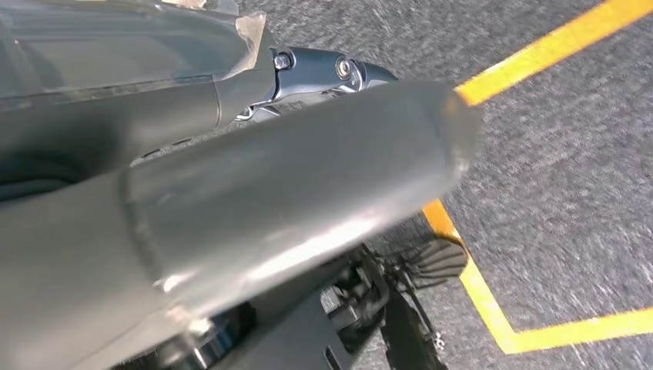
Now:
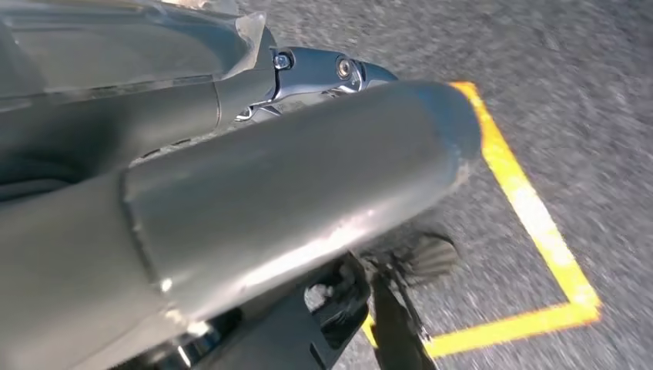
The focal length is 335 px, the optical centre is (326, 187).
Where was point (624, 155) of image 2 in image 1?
[645, 150]
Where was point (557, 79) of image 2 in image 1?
[578, 70]
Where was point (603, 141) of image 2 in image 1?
[624, 136]
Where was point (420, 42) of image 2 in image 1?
[435, 30]
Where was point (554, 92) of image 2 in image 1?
[573, 83]
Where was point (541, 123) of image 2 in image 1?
[559, 116]
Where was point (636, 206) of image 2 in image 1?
out of view
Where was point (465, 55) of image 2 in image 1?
[481, 44]
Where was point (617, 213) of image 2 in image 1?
[634, 211]
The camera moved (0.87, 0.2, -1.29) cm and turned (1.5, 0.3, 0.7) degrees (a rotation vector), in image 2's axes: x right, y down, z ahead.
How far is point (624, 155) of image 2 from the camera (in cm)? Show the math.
In image 1: (645, 150)
Lens distortion: small
Corrected for the turn = (645, 150) rotated by (-1.5, -0.3, -0.7) degrees = (640, 155)
Shift in x = 640 - 624 = 16 px
Pixels from centre = 640 - 326 = 314 px
Depth = (focal length · move right - pixels from centre · move ahead) / shift = (335 · 0.87 - 314 · (-1.29)) / 16 = (291.45 - (-405.06)) / 16 = 696.51 / 16 = 43.5 cm
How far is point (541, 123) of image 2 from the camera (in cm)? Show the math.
In image 1: (559, 116)
Lens distortion: small
Corrected for the turn = (559, 116) rotated by (-1.5, -0.3, -0.7) degrees = (554, 123)
Shift in x = 554 - 541 = 13 px
Pixels from centre = 554 - 326 = 228 px
Depth = (focal length · move right - pixels from centre · move ahead) / shift = (335 · 0.87 - 228 · (-1.29)) / 13 = (291.45 - (-294.12)) / 13 = 585.57 / 13 = 45.0 cm
